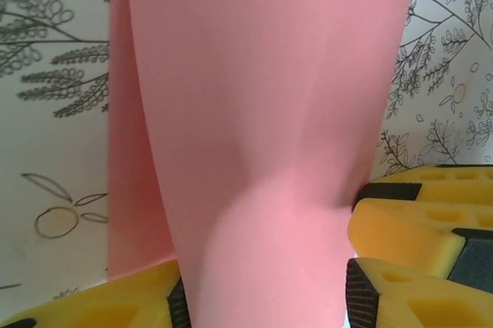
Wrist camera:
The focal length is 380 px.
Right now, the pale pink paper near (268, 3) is 2.7 in from the gripper tips.
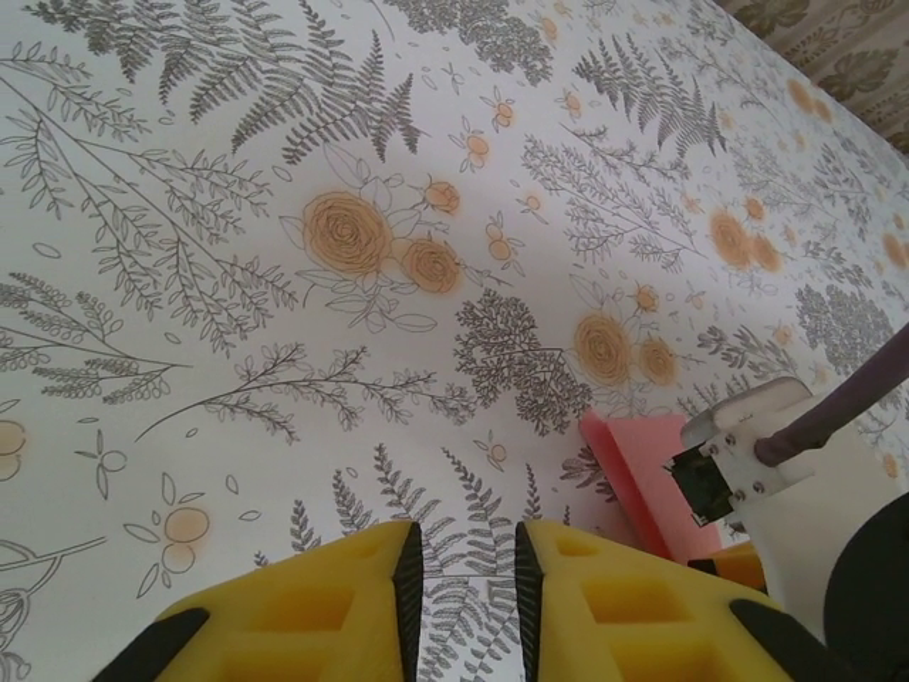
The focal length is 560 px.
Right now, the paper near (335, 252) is 6.6 in from the gripper tips.
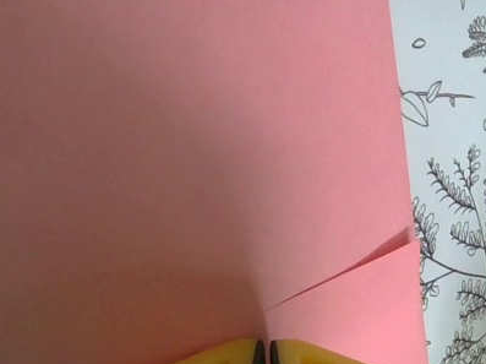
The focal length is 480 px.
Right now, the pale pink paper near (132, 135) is 2.0 in from the gripper tips.
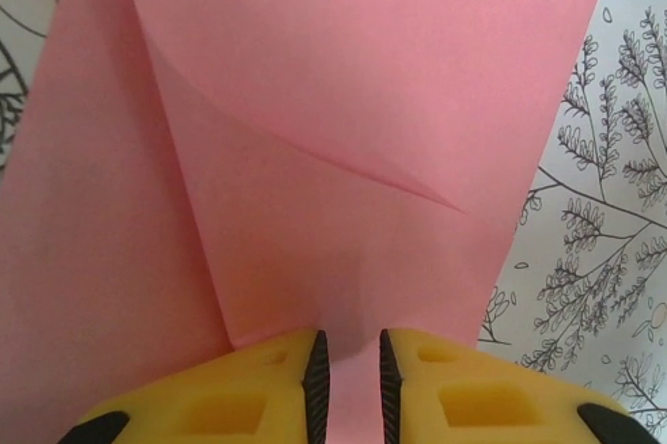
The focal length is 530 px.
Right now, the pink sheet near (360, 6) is 2.3 in from the gripper tips.
